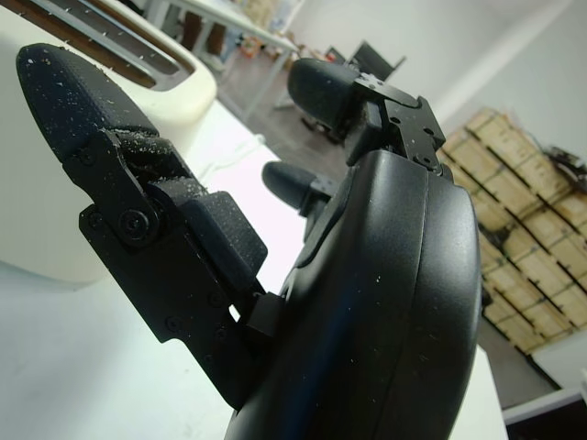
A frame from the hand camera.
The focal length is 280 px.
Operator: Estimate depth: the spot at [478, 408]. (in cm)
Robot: 42 centimeters
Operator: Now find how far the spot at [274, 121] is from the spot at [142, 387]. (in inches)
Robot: 109 inches
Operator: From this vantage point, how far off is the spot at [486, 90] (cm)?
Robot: 268 centimeters
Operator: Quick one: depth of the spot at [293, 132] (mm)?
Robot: 2842 millimeters
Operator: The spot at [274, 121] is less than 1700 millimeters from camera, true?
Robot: No
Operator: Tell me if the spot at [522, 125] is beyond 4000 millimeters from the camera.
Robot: No
